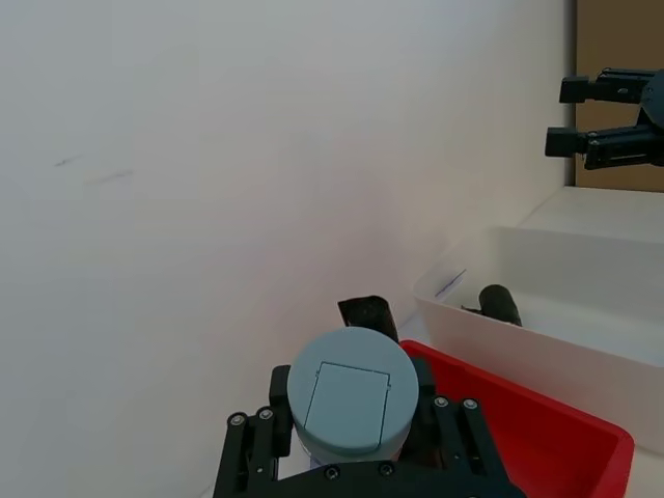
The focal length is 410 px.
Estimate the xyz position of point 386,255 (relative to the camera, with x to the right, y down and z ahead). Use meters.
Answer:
(0.075, 0.018, 0.578)

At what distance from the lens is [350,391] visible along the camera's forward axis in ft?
0.533

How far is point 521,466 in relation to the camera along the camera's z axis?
39.1 centimetres

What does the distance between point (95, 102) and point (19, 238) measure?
0.120 meters

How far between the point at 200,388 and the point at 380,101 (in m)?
0.397

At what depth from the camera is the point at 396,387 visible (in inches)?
6.41

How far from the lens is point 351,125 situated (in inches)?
19.42

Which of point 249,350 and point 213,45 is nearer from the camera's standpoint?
point 213,45

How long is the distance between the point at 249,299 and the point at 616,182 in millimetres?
808

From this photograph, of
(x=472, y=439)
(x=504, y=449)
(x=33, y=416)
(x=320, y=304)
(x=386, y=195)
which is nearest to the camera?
(x=472, y=439)

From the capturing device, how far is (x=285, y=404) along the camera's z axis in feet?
0.546

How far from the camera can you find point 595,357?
356mm

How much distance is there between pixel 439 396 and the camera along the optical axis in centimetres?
16.4

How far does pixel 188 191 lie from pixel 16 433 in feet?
0.792

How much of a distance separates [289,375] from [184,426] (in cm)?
32.2

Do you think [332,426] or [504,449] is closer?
[332,426]

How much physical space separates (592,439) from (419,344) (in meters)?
0.187

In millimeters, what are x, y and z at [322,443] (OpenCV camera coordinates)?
(-4, 76, 155)

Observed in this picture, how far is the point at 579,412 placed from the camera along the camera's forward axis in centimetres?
35.5

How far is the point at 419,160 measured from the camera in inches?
23.09

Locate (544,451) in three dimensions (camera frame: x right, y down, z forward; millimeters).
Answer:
(204, 203, 393)

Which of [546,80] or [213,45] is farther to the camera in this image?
[546,80]

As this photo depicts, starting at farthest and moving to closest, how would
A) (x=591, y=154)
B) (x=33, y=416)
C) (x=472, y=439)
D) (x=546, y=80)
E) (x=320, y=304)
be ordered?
(x=546, y=80)
(x=320, y=304)
(x=33, y=416)
(x=591, y=154)
(x=472, y=439)
